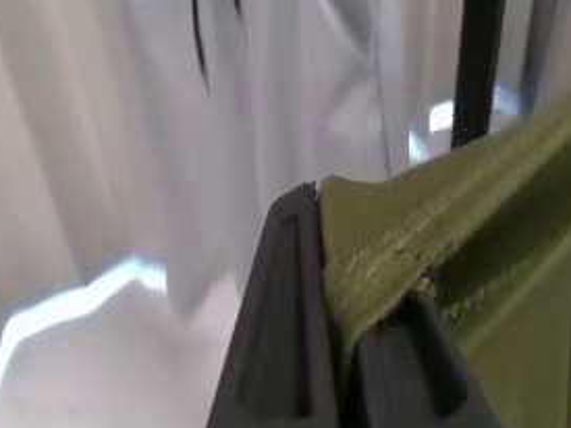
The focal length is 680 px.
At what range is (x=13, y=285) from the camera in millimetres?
1307

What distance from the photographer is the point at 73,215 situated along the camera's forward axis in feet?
4.319

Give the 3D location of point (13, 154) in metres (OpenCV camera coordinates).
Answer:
(-0.483, -0.104, 1.187)

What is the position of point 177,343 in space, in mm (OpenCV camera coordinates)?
(-211, 254, 1310)

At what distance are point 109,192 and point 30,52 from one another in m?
0.334

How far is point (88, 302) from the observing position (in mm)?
1402

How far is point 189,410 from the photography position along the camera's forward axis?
1177mm

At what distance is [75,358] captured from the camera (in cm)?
128.9

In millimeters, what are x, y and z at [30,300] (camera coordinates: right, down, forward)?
(-515, 175, 1345)

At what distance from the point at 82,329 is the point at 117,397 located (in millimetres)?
207

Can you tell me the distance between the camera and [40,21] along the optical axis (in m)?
1.124

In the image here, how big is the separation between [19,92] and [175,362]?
1.838 feet

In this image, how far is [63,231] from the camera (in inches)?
51.82

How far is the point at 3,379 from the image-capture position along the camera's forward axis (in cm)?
125.3

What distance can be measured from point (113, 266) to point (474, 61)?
0.928 m

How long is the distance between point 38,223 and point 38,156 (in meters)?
0.140

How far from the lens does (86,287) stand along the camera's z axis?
140.7 cm
